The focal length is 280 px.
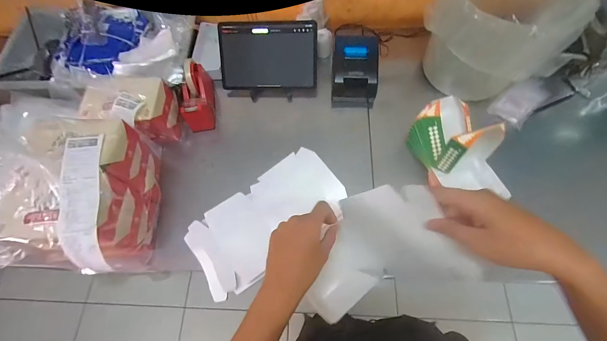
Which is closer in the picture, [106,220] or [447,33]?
[106,220]

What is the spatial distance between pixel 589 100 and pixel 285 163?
779mm

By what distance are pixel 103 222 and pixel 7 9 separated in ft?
2.919

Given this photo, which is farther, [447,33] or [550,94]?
[550,94]

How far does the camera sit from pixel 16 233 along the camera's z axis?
464 mm

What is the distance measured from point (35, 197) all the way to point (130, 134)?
17.8cm

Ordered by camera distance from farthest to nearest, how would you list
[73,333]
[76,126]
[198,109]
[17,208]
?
[73,333] > [198,109] > [76,126] > [17,208]

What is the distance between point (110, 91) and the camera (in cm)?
62.8

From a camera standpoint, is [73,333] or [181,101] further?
[73,333]

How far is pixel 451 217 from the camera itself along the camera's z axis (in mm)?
340

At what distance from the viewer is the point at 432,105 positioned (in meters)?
0.595

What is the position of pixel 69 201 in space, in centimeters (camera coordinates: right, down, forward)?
(-37.5, 4.9, 45.4)

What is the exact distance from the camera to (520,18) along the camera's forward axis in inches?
26.32

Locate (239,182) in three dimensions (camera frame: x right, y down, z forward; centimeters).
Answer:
(-18.5, 3.5, 81.5)

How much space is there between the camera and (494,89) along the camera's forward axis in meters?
0.652

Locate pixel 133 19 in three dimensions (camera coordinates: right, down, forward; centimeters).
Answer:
(-45.6, -40.3, 75.7)

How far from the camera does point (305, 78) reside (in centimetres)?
74.1

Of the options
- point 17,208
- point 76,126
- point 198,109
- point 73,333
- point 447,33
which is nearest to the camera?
point 17,208

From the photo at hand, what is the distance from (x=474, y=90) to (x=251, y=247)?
620mm

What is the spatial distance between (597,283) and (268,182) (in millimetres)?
532

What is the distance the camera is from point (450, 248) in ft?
1.175

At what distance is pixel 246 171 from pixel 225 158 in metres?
0.070

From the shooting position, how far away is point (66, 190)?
459 millimetres
